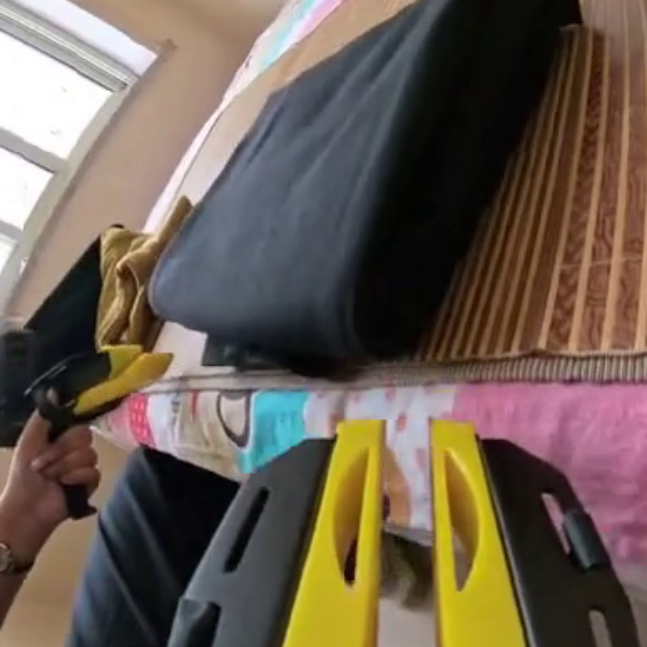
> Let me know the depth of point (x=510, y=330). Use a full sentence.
The camera is separated from point (x=510, y=330) by 16.9 cm.
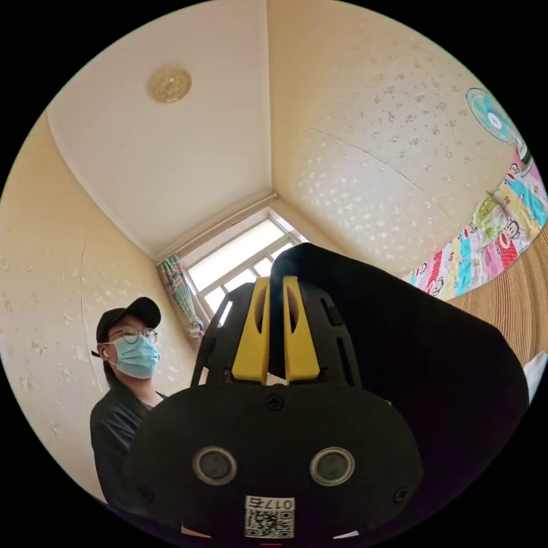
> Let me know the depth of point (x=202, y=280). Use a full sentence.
The camera is separated from point (x=202, y=280) by 234.7 cm.
